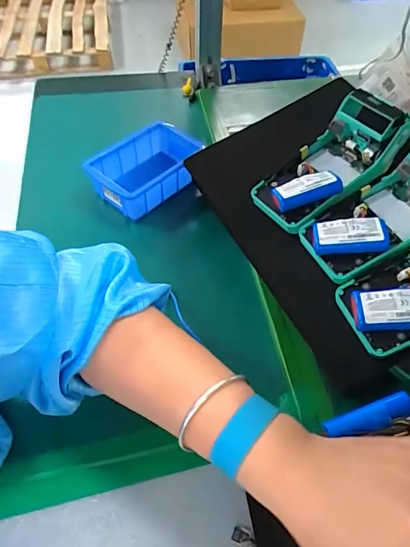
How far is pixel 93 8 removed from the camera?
2.203 m

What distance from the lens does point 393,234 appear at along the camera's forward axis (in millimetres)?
402

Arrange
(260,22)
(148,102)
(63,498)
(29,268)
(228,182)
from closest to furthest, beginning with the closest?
(29,268), (63,498), (228,182), (148,102), (260,22)

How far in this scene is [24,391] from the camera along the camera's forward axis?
29.1cm

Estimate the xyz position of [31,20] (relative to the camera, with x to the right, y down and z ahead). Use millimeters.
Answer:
(-1010, -1473, 2346)

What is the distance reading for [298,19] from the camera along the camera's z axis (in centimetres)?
184.3

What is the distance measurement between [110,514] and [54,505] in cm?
4.9

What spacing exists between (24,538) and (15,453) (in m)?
0.072

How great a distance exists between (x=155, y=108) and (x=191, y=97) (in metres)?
0.069

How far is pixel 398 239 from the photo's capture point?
0.403m

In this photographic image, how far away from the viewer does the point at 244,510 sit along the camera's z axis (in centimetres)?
33.4

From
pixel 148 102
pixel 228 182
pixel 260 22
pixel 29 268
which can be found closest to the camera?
pixel 29 268

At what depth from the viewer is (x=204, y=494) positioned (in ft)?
1.124

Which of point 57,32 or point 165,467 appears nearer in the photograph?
point 165,467

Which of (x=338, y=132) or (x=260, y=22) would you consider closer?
(x=338, y=132)

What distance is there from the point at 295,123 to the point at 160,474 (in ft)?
1.338

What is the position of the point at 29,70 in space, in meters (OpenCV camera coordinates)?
(-0.925, -1.070, 2.117)

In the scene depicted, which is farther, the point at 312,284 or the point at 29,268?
the point at 312,284

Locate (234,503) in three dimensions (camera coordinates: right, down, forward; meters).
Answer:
(0.024, 0.193, 0.338)

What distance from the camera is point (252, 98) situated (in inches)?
28.35

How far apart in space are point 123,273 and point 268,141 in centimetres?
27.1

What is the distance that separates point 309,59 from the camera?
1109 mm

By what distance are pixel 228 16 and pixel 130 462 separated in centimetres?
200.9
